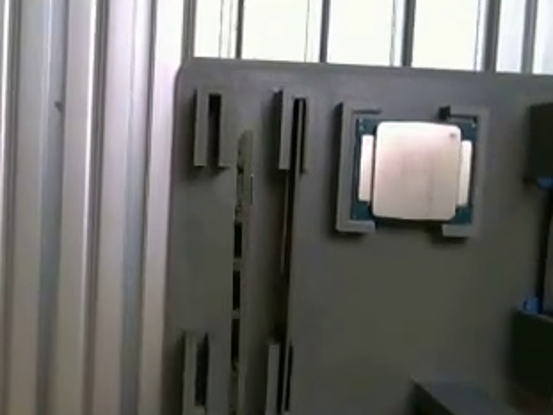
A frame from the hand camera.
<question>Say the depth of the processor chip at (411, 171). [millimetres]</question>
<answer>317</answer>
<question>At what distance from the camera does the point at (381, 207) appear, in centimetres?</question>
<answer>31.5</answer>
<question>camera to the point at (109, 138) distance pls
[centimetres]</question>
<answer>31.7</answer>
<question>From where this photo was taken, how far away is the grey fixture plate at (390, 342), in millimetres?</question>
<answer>331</answer>
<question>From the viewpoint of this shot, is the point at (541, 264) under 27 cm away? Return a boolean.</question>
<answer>false</answer>
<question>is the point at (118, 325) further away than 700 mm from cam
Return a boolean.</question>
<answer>false</answer>
